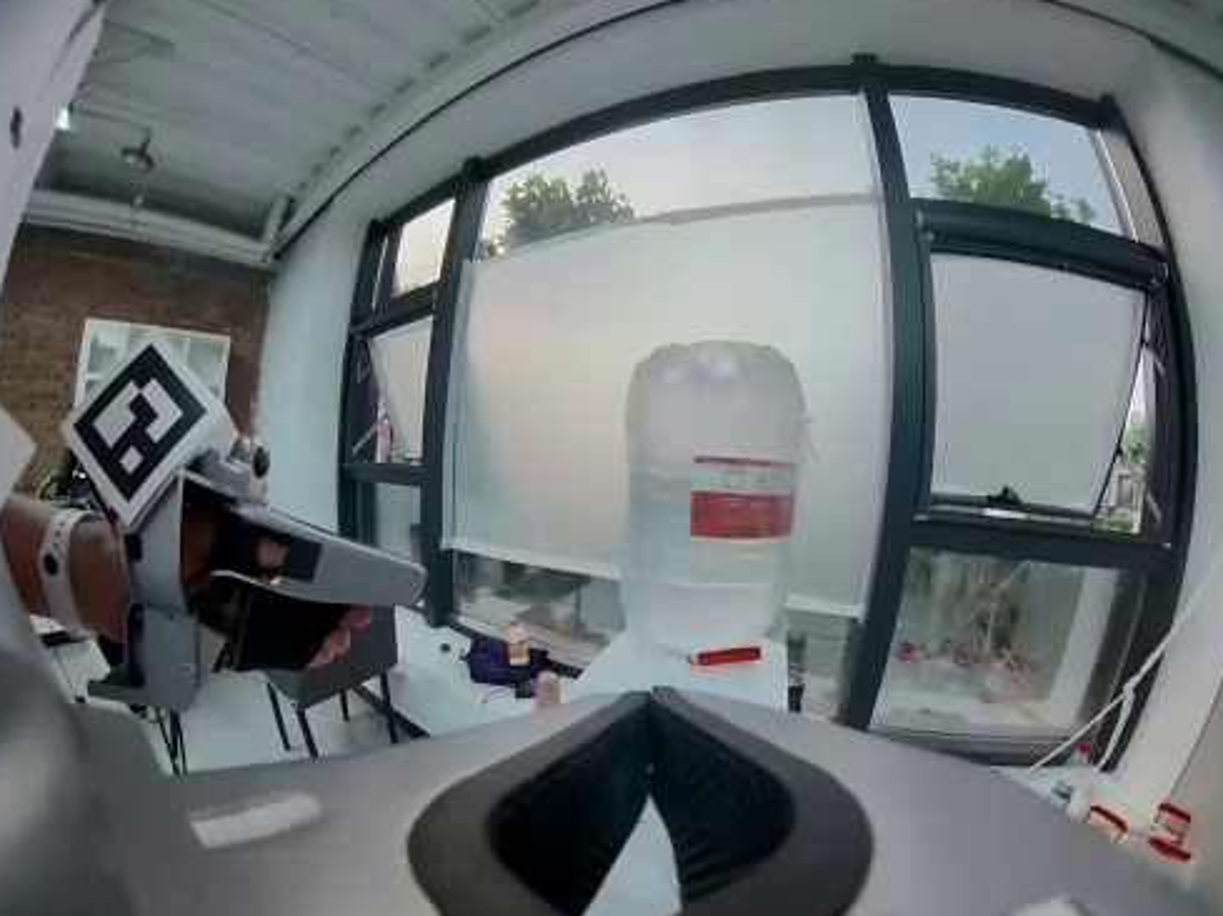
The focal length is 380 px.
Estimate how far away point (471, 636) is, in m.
1.43
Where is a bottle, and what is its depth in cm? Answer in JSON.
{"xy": [714, 411], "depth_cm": 45.2}
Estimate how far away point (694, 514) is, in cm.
45.5
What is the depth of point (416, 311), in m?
1.52
